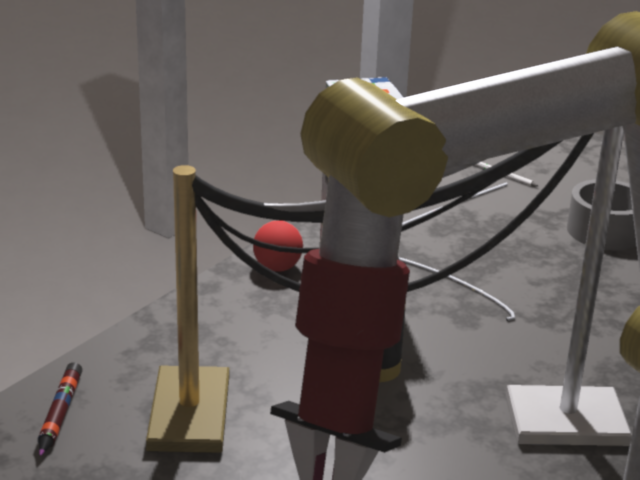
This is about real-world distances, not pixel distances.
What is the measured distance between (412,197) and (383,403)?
18.62 inches

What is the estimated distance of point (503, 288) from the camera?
4.460 feet

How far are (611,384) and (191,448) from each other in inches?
16.60

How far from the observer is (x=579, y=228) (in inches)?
57.24

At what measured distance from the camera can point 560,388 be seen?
3.841ft

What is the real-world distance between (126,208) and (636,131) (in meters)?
2.759

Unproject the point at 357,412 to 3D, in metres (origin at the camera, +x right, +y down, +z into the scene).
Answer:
(0.023, 0.106, 0.747)

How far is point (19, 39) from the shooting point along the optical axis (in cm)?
457.6

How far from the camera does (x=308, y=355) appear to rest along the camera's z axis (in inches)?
29.89

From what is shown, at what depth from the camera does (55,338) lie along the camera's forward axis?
284.3 centimetres

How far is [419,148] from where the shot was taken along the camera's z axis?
0.714m

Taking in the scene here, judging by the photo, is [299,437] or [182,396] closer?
[299,437]

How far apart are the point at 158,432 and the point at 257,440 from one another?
9.0 cm

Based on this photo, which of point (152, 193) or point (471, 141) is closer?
point (471, 141)

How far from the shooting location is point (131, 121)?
3.948 meters

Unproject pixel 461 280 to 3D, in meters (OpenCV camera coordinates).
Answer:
(0.158, 0.045, 1.364)

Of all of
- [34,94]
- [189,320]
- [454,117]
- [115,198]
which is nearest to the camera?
[454,117]
